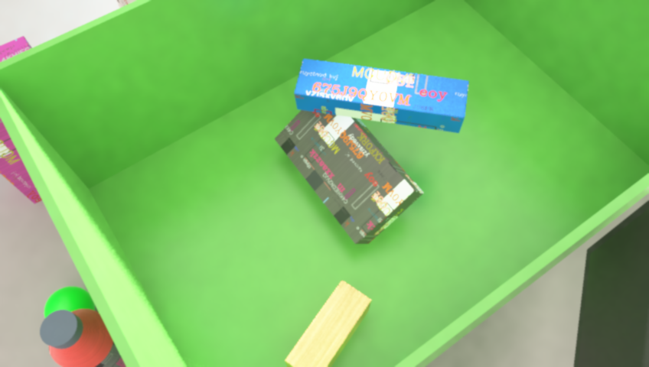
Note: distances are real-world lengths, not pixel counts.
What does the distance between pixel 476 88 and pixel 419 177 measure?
162 mm

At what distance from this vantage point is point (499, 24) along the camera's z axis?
0.757m

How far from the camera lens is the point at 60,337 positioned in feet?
1.433

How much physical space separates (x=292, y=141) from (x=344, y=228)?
123 millimetres

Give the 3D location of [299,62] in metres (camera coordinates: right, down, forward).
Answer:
(-0.033, -0.161, 0.709)

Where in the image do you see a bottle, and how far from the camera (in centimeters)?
[79, 339], 45.2 centimeters

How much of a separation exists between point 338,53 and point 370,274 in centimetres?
32.1

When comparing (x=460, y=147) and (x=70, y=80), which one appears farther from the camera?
(x=460, y=147)

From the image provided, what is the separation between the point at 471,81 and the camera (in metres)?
0.725

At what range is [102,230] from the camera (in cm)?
54.8

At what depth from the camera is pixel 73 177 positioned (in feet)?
1.897

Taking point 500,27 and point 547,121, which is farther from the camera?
point 500,27

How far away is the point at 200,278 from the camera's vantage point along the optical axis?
1.958ft

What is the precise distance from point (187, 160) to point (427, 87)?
1.005 feet

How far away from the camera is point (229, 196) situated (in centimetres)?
64.4

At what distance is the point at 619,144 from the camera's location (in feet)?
2.228

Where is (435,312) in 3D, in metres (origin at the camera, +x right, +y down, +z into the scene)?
(0.121, 0.140, 0.580)

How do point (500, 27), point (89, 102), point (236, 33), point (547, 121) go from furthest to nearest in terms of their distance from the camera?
point (500, 27), point (547, 121), point (236, 33), point (89, 102)
